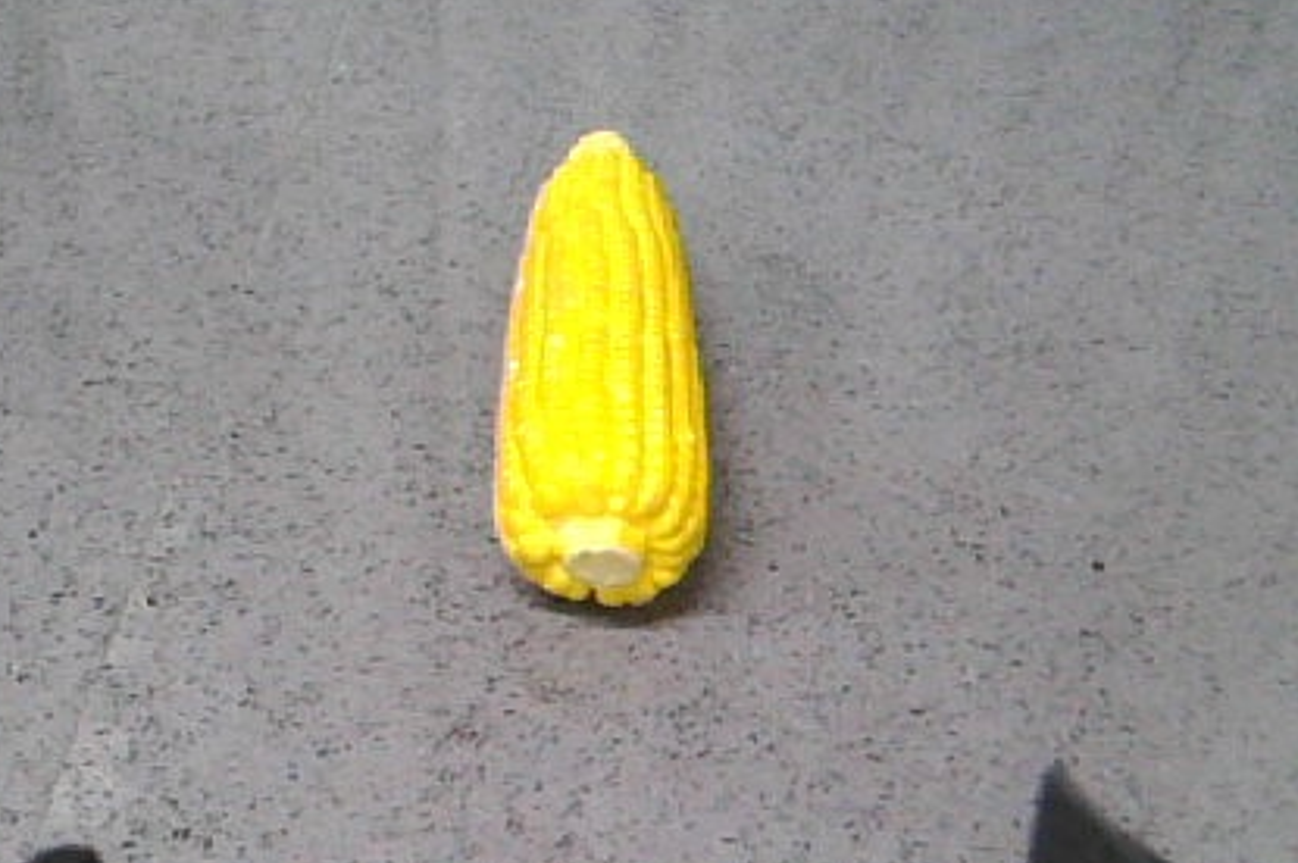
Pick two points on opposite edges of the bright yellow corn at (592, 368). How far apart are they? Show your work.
Actual span ≈ 4.7 cm
Edge pixels: (505, 368), (699, 368)
Apparent span = 699 - 505 = 194 px
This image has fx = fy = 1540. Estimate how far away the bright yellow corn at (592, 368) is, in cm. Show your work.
Depth = focal length × actual span / apparent span = 1540 × 4.7 / 194 = 37.3 cm
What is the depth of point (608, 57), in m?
0.562
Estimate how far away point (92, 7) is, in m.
0.566
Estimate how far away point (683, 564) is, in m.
0.357
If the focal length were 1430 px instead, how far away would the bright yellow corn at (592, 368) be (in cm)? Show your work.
Depth = focal length × actual span / apparent span = 1430 × 4.7 / 194 = 34.6 cm
